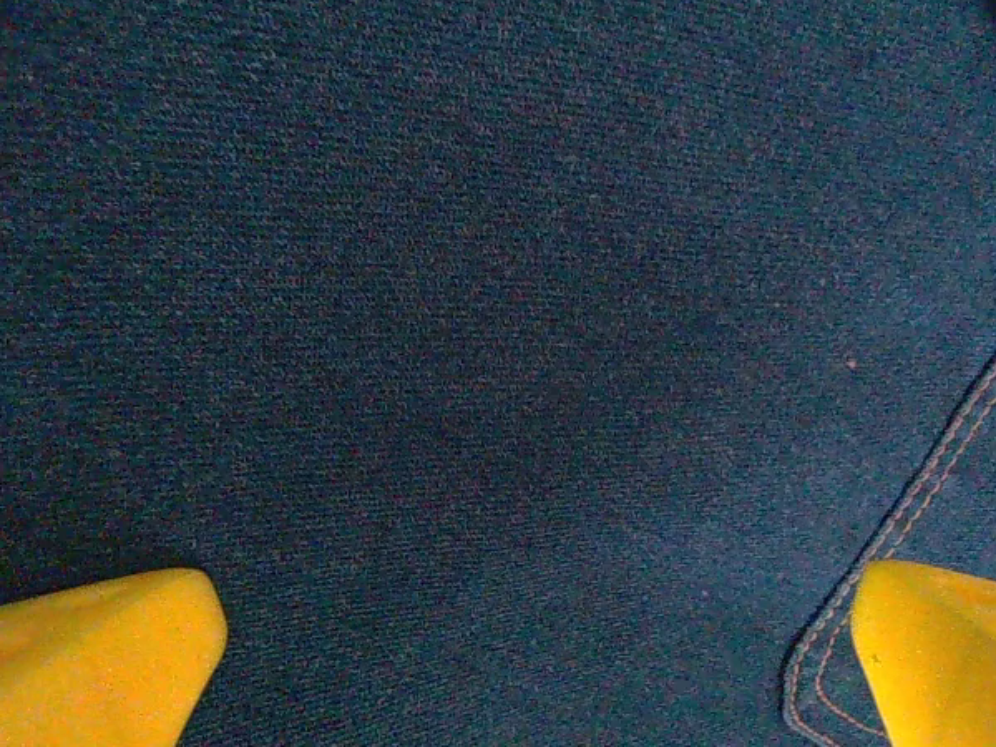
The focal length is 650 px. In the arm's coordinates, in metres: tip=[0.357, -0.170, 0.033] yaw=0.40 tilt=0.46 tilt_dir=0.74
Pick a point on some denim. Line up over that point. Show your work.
Denim: at (518, 311)
Where the gripper would land: (488, 544)
Gap right in the image ≈ 0.005 m
Gap up in the image ≈ 0.038 m
Image right, in the arm's axes = (cos(yaw), sin(yaw)) = (cos(0.40), sin(0.40)) = (0.921, 0.389)
Image up, in the arm's axes = (-sin(yaw), cos(yaw)) = (-0.389, 0.921)
Move = gap right × image right + gap up × image up = 0.005 × (0.921, 0.389) + 0.038 × (-0.389, 0.921) = (-0.010, 0.037) m
New position = tip + move = (0.357, -0.170) + (-0.010, 0.037) = (0.347, -0.133) m
Distance to move = √((-0.010)² + 0.037²) = 0.038 m
Lined up before the move (within 0.02 m)? 0.038 ≥ 0.02, so no
